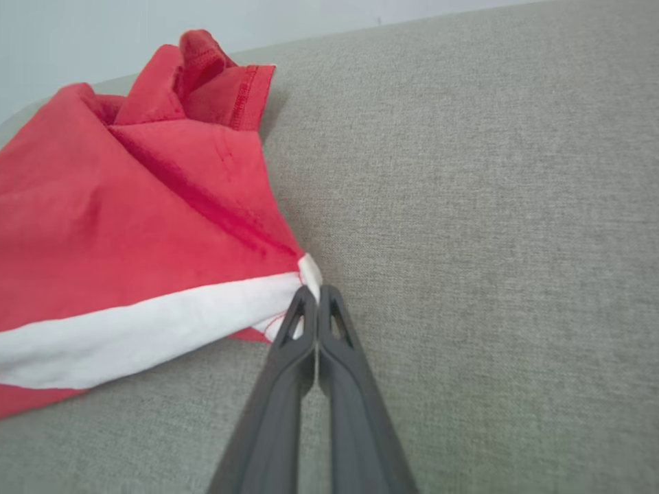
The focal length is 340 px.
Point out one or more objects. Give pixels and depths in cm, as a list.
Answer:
- crumpled red cloth garment [88,226]: 14.4 cm
- grey fabric cushion [534,239]: 13.5 cm

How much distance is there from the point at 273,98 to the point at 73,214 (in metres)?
0.16

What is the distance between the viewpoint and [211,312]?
0.12 m

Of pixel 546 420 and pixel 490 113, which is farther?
pixel 490 113

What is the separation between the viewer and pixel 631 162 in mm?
145

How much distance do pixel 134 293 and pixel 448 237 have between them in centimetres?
13.1

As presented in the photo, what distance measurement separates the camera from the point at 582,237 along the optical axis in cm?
13.1

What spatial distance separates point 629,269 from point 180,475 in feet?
0.59

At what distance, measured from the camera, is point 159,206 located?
0.14 metres

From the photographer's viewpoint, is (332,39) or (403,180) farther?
(332,39)

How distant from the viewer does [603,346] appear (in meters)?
0.11

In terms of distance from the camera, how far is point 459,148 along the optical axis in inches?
6.79

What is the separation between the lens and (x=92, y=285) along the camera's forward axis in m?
0.14

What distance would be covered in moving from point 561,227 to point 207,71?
8.42 inches

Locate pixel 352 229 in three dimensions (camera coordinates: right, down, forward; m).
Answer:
(0.010, -0.008, 0.158)

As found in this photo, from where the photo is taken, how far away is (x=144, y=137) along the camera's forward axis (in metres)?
0.15

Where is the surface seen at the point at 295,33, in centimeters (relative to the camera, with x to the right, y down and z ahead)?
(-5.9, -36.5, 56.9)

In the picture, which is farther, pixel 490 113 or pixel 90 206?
pixel 490 113
